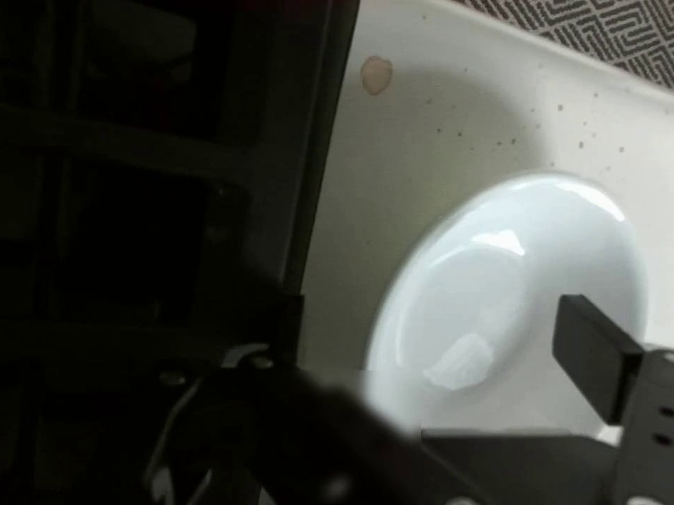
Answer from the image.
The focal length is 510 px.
Q1. Depth estimate for the white bowl at [480, 280], please.
A1. 21.3cm.

Q2. how far away is the point at [461, 318] from the camera in this shot
A2. 21.6cm.

Q3. Estimate the distance between the camera and the point at [606, 260].
A3. 20.9cm.

